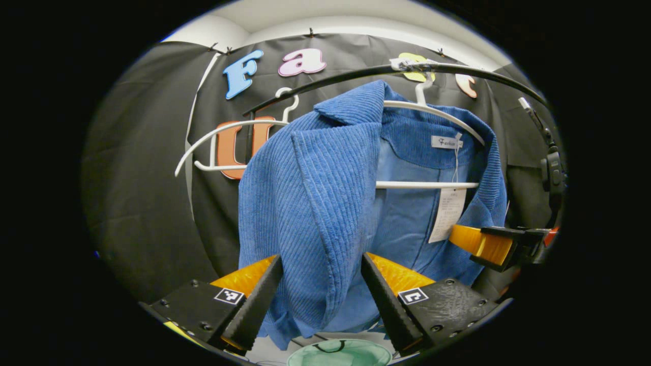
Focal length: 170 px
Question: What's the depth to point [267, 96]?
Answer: 22.3 inches

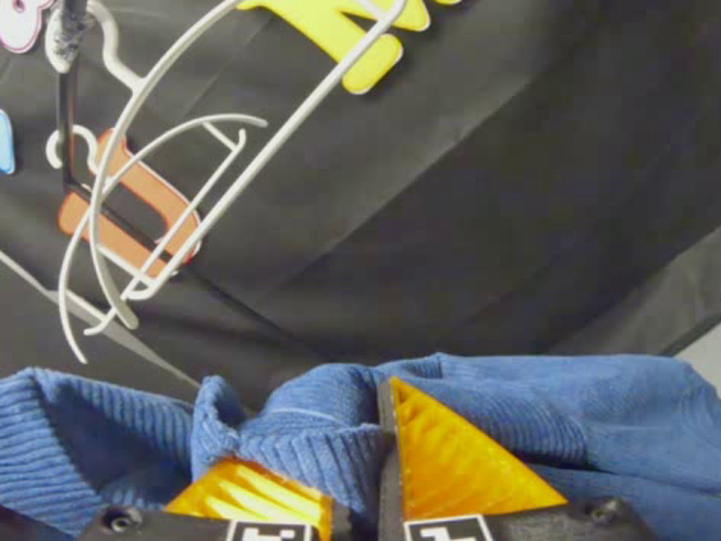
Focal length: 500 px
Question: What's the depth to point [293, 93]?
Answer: 27.1 inches

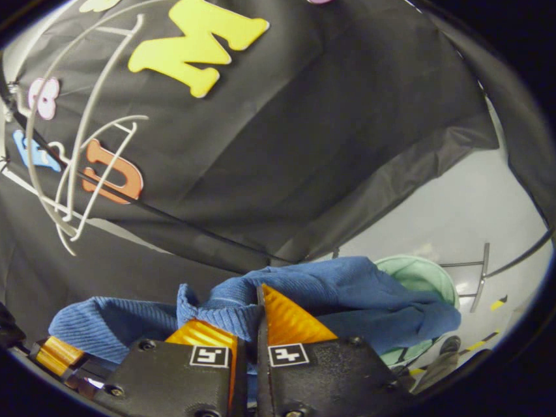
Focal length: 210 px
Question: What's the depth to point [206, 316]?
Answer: 3.6 inches

